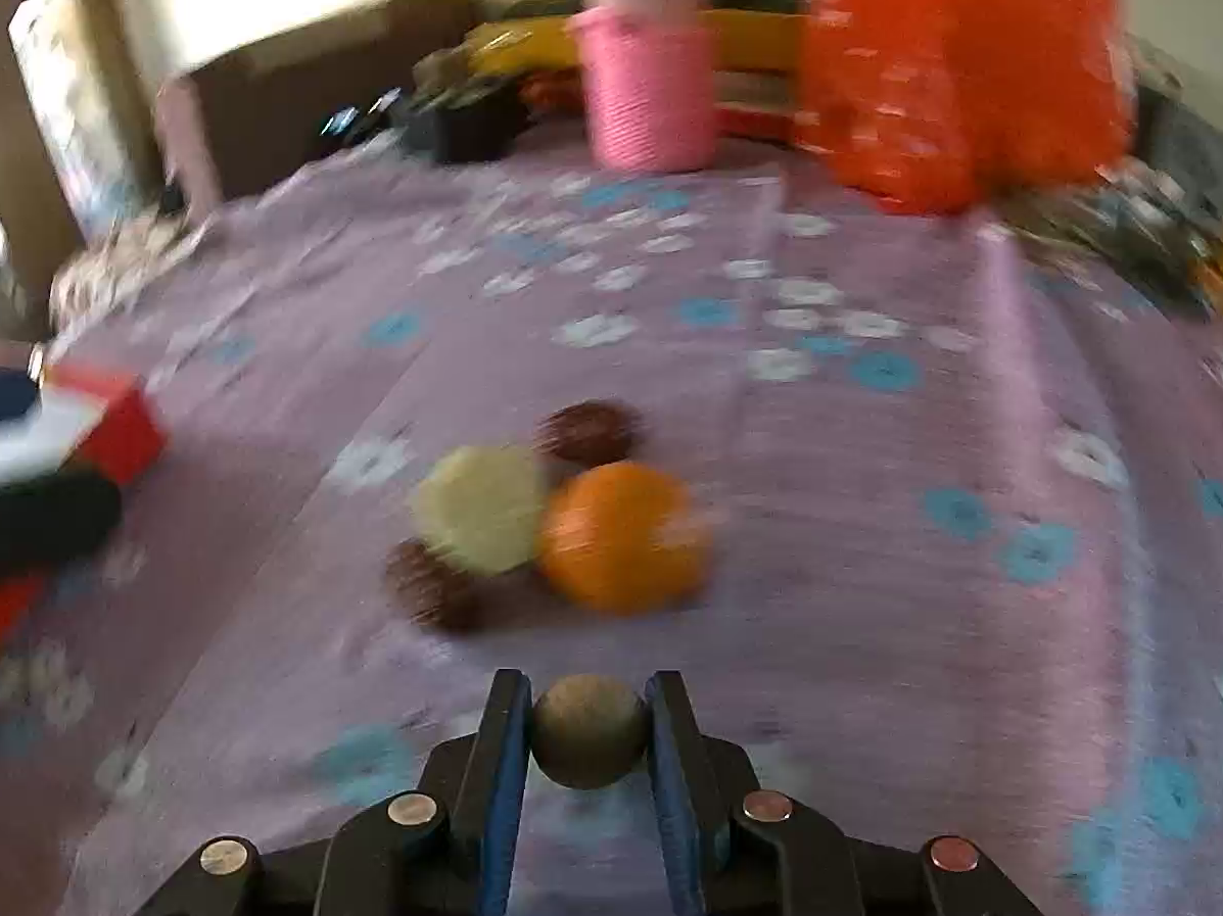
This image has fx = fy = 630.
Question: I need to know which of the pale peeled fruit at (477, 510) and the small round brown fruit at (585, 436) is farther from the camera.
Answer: The small round brown fruit

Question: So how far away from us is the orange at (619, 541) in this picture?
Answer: 13.5 cm

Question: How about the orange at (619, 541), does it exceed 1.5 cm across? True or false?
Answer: True

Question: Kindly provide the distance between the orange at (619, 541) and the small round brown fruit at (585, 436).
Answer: 5.0 cm

